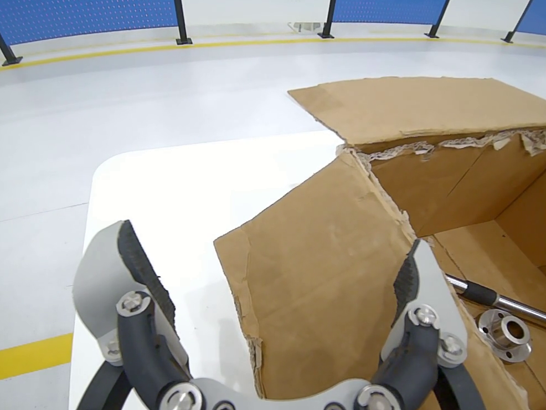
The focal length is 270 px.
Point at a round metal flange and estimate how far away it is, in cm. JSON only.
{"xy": [506, 334], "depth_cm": 24.9}
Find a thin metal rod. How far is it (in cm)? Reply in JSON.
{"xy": [509, 306], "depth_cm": 27.6}
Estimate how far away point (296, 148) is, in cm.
43.3
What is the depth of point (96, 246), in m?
0.090
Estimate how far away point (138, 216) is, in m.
0.320
